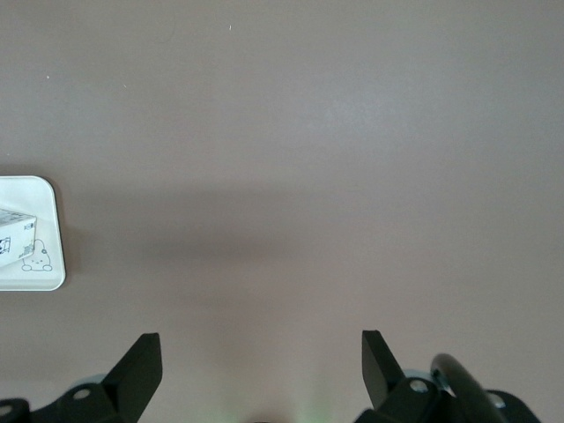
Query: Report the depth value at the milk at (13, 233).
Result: Judging by eye, the milk at (13, 233) is 22.9 in from the camera.
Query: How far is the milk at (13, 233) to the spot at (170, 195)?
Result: Going straight from the milk at (13, 233) to the spot at (170, 195) covers 10.7 in.
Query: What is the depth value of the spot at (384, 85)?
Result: Relative to the camera, the spot at (384, 85) sits at a depth of 22.0 in.
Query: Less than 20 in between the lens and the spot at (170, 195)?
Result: No.
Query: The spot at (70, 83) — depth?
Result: The z-distance from the camera to the spot at (70, 83) is 22.9 in.
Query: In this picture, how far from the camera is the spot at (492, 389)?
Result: From where the picture was taken, the spot at (492, 389) is about 25.9 in away.
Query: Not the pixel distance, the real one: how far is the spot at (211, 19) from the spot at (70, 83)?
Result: The estimated distance from the spot at (70, 83) to the spot at (211, 19) is 10.5 in.
